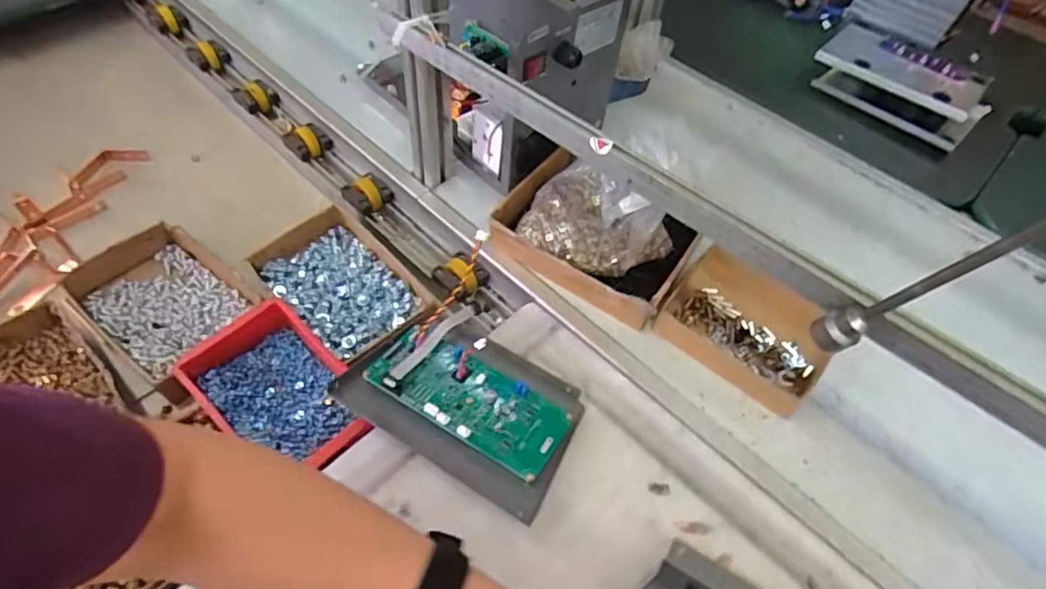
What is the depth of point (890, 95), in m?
0.904
